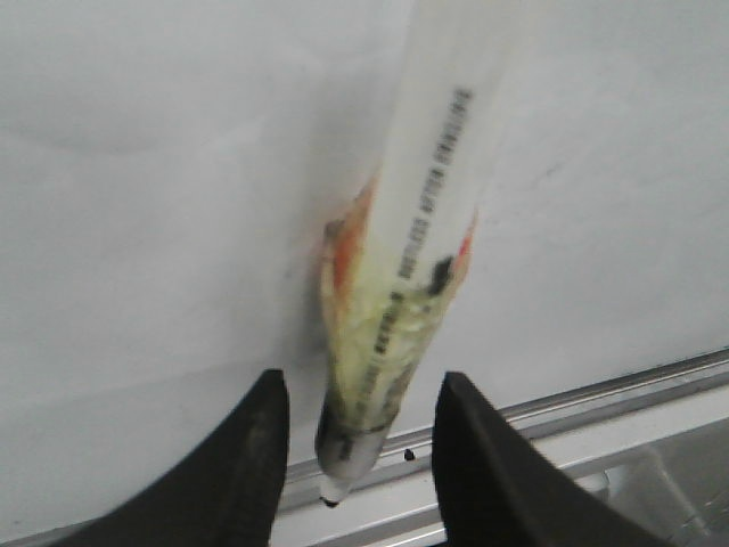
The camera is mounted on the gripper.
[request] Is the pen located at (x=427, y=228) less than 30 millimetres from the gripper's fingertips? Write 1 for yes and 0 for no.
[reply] 0
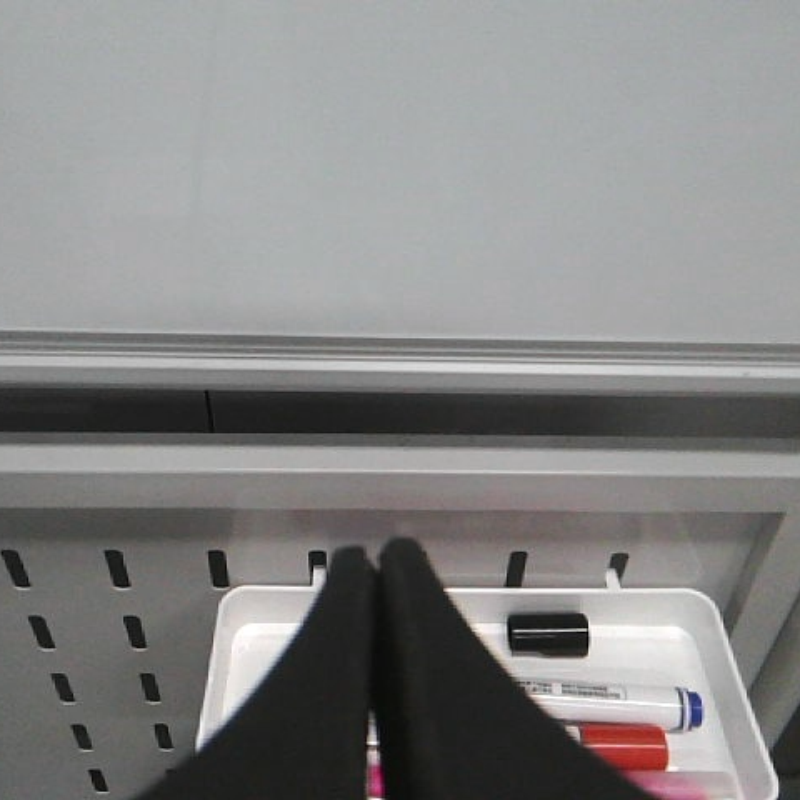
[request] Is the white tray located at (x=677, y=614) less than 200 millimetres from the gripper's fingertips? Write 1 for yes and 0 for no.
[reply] 0
